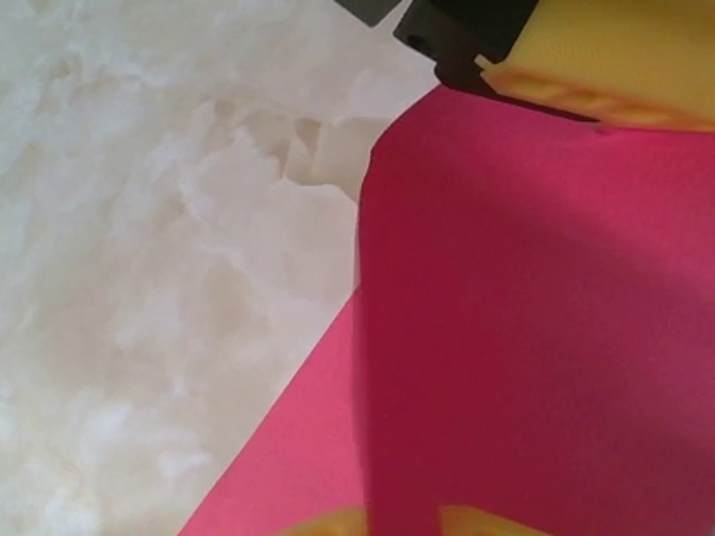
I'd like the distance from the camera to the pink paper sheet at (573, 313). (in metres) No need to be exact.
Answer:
0.14 m
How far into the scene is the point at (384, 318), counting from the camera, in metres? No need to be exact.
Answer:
0.16 m
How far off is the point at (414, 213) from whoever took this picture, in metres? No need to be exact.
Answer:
0.17 m
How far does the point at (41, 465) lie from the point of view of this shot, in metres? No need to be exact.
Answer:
0.18 m
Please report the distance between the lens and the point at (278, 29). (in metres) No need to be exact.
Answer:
0.22 m
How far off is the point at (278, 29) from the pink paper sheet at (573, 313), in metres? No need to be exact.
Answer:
0.14 m
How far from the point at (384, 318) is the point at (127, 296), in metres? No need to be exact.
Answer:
0.08 m
